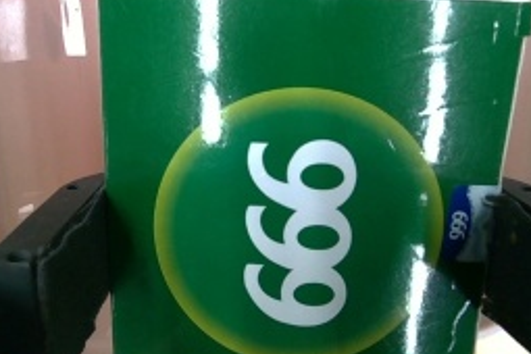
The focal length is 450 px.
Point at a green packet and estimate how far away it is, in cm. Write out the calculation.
Pixel: (309, 107)
Endpoints: (110, 202), (476, 208)
Span in the image = √((476 - 110)² + (208 - 202)²) = 366 px
True span ≈ 6.6 cm
Depth = focal length · true span / span in the image = 450 · 6.6 / 366 = 8.1 cm
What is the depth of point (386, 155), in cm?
7.7
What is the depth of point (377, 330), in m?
0.08
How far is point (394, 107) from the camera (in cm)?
7.6
